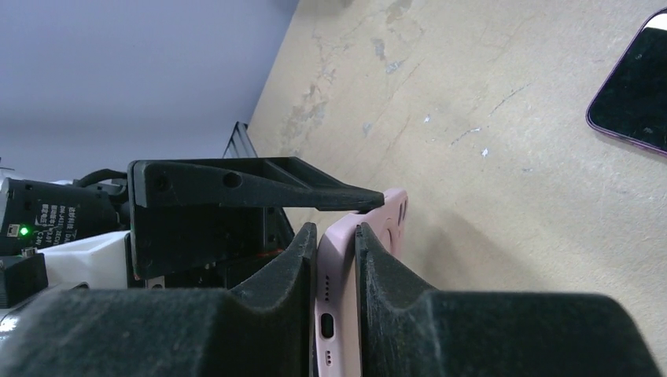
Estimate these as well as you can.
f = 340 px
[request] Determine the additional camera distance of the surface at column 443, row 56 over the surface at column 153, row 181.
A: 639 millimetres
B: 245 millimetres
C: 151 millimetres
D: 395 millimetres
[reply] C: 151 millimetres
